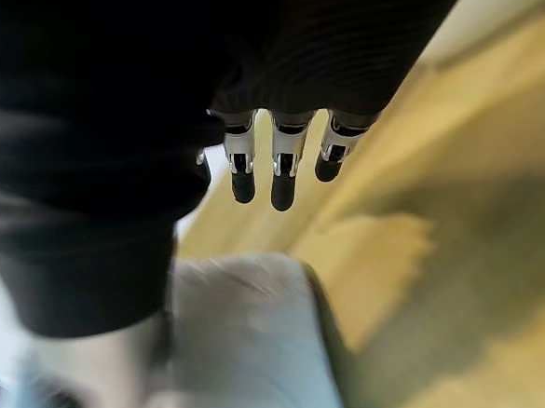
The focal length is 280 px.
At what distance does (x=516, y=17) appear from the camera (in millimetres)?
135

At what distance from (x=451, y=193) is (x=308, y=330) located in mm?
90

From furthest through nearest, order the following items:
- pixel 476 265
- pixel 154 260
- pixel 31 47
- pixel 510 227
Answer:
1. pixel 476 265
2. pixel 510 227
3. pixel 154 260
4. pixel 31 47

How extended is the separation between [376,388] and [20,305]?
0.131 metres

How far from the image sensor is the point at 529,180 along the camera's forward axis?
0.333ft

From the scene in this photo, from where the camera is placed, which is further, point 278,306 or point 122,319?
point 278,306

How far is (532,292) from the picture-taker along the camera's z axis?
0.115m

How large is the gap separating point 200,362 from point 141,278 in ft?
0.183

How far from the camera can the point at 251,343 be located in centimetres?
12.3

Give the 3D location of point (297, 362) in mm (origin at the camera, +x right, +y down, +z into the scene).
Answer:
(12, 76, 134)

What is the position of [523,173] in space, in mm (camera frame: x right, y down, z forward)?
(91, -11, 104)

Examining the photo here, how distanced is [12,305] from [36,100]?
2.13 inches

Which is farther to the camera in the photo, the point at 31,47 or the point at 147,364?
the point at 147,364

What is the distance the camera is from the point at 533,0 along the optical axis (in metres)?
0.133

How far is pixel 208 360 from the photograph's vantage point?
0.105 metres

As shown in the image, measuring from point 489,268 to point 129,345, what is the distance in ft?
0.458

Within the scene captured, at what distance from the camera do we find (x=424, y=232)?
0.407 feet

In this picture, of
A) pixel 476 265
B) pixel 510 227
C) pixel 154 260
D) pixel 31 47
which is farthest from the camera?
pixel 476 265

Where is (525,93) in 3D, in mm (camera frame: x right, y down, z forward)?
(104, -45, 118)

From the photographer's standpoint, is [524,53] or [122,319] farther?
[524,53]

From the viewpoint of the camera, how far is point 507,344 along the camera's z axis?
0.385 feet

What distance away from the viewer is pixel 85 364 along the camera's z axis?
7.0 centimetres
